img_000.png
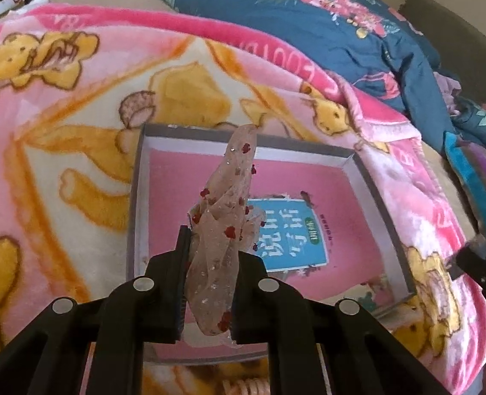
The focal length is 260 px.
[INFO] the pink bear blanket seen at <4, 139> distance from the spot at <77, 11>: 15.2 in
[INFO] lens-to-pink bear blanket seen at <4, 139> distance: 8.1 in
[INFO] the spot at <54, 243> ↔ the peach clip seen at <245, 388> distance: 7.9 in
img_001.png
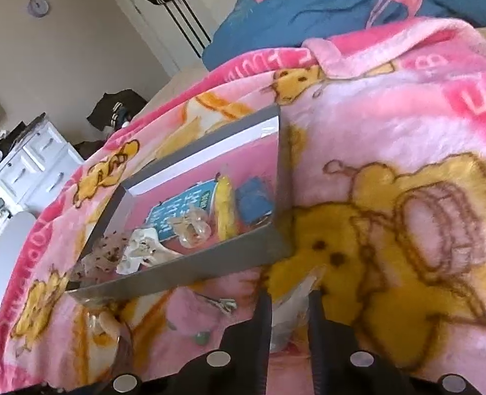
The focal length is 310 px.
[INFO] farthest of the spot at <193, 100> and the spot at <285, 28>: The spot at <193, 100>
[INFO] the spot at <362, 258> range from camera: 7.6 in
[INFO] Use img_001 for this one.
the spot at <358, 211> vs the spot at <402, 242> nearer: The spot at <402, 242>
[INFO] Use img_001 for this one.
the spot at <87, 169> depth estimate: 31.0 in
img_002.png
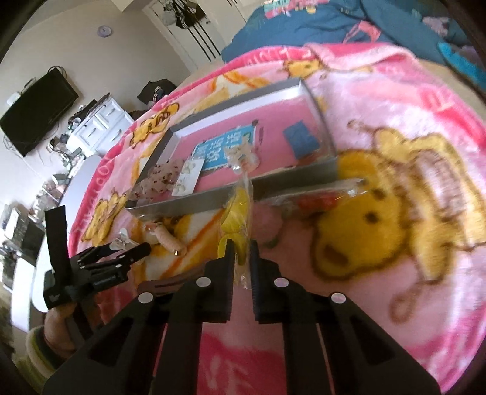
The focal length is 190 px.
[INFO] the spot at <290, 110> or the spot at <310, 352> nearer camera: The spot at <310, 352>
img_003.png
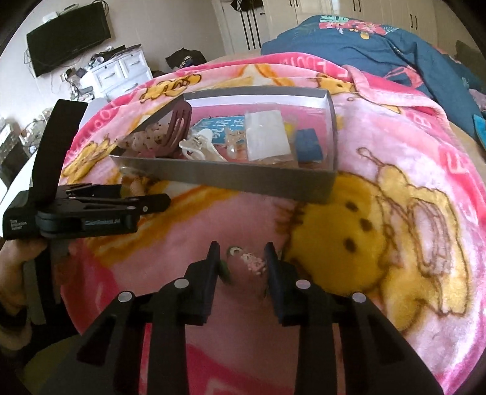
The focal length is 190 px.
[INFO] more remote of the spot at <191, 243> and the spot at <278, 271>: The spot at <191, 243>
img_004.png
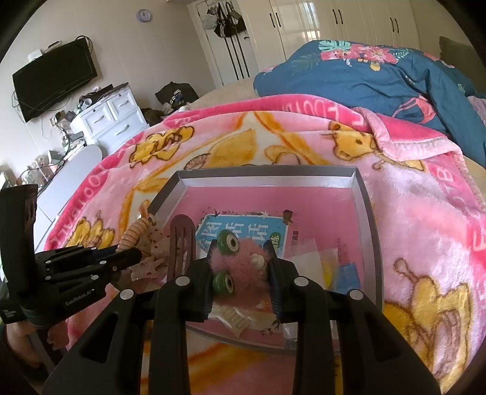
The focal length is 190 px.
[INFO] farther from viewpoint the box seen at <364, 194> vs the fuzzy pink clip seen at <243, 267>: The box
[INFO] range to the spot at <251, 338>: 5.6 in
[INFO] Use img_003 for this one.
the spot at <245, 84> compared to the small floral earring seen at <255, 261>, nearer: The small floral earring seen at <255, 261>
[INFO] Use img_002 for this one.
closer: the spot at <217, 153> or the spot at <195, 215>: The spot at <195, 215>
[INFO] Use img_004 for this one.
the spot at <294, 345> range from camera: 5.0 in
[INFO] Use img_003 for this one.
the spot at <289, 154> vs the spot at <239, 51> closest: The spot at <289, 154>
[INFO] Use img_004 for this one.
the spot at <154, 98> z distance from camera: 71.3 in
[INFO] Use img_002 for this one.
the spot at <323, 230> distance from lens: 5.9 in
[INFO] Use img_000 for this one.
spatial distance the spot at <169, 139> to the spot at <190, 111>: 3.3 in
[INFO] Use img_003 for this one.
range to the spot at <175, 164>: 7.5 in
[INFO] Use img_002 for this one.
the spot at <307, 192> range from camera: 5.8 in
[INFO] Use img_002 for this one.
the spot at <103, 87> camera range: 52.9 in
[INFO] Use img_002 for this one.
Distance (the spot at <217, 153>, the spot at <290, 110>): 5.6 in
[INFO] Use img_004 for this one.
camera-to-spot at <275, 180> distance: 11.0 in
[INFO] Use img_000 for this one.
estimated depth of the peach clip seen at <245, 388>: 6.5 in
